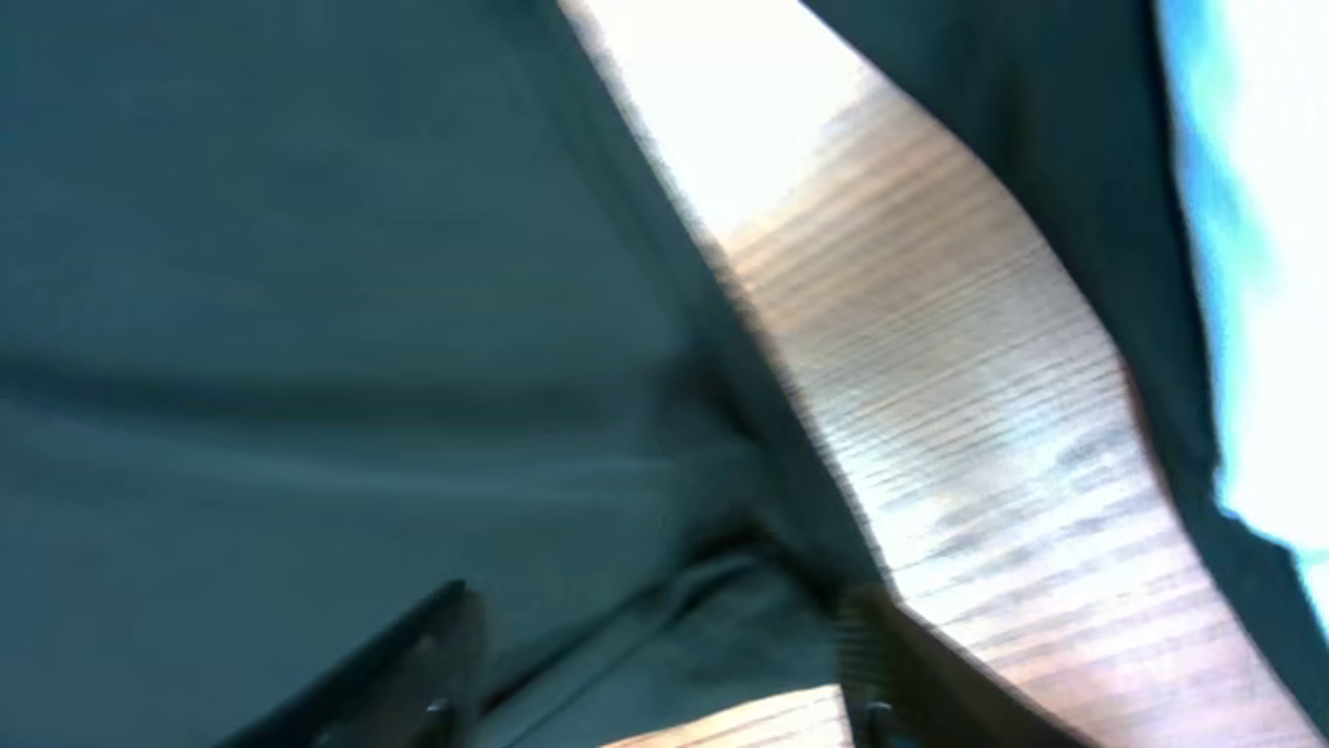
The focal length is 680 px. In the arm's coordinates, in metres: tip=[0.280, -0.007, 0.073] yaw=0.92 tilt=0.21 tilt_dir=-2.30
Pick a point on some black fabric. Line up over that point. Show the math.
Black fabric: pixel (1035, 75)
Going straight down, the gripper lands at: (729, 376)
Gap right in the image ≈ 0.055 m
Gap up in the image ≈ 0.071 m
Image right, in the arm's axes = (cos(yaw), sin(yaw)) = (cos(0.92), sin(0.92)) = (0.606, 0.796)
Image up, in the arm's axes = (-sin(yaw), cos(yaw)) = (-0.796, 0.606)
Move = gap right · image right + gap up · image up = 0.055 · (0.606, 0.796) + 0.071 · (-0.796, 0.606) = (-0.023, 0.087) m
New position = tip + move = (0.280, -0.007) + (-0.023, 0.087) = (0.257, 0.080) m
Distance to move = √((-0.023)² + 0.087²) = 0.090 m
Lined up already (within 0.02 m)? 0.090 ≥ 0.02, so no
